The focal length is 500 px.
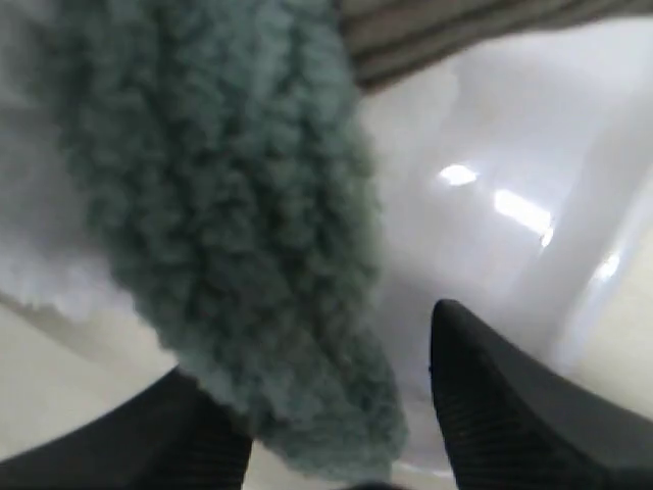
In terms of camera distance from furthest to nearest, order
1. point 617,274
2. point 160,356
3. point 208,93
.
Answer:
point 160,356, point 617,274, point 208,93

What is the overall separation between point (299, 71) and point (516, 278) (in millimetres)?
113

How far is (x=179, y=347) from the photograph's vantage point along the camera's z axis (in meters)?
0.065

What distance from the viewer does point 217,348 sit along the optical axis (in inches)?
2.61

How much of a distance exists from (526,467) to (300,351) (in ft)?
0.110

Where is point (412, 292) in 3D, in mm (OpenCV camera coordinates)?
(27, 21, 153)

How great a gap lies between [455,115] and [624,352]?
0.264ft

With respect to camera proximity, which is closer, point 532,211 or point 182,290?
point 182,290

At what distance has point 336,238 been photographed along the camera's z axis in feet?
0.206

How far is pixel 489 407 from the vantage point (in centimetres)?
8.3

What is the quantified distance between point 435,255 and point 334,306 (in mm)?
88

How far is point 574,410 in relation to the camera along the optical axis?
0.228 feet

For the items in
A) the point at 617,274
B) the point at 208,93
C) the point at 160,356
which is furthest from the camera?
the point at 160,356

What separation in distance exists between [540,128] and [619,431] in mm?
101

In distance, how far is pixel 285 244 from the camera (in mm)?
61

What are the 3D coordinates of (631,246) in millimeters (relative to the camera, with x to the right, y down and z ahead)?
(83, 6, 138)

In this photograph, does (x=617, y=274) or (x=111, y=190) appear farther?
(x=617, y=274)

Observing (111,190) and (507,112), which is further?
(507,112)

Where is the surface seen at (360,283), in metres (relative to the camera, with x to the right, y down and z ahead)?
(0.005, 0.008, 0.069)

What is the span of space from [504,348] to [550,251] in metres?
0.062

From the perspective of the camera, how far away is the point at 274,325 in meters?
0.066

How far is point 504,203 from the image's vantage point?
5.79 inches

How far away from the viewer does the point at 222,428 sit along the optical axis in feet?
0.284
